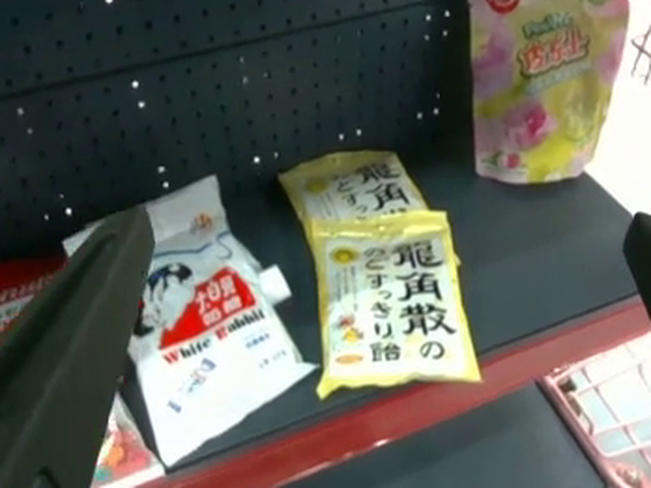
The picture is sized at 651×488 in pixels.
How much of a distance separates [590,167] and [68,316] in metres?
0.801

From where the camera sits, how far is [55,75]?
52.0cm

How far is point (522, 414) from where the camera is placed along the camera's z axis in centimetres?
88.5

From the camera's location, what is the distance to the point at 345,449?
50.0 cm

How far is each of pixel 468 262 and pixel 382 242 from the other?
0.086m

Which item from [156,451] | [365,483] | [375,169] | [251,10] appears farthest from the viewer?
[365,483]

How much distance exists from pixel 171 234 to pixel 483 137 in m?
0.336

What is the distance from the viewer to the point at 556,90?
61.6 cm

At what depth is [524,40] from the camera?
597 mm

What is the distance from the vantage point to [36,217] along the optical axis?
60.0cm

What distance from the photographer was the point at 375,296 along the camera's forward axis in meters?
0.532

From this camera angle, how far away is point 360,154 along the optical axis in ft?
2.236

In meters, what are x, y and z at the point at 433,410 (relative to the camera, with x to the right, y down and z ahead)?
(0.090, 0.140, 0.508)

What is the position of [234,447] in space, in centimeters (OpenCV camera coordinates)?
(-6.9, 15.7, 47.0)

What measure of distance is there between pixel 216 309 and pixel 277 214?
161 millimetres

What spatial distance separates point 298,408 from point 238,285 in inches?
4.50

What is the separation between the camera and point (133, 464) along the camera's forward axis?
1.480 ft

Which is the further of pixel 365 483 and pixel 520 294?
pixel 365 483

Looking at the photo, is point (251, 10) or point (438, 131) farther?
point (438, 131)

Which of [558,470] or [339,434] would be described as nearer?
[339,434]

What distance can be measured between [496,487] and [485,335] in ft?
1.303

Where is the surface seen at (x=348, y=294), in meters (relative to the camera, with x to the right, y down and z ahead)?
(0.021, 0.045, 0.534)

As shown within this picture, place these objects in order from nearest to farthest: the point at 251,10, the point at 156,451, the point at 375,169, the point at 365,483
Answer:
1. the point at 156,451
2. the point at 251,10
3. the point at 375,169
4. the point at 365,483
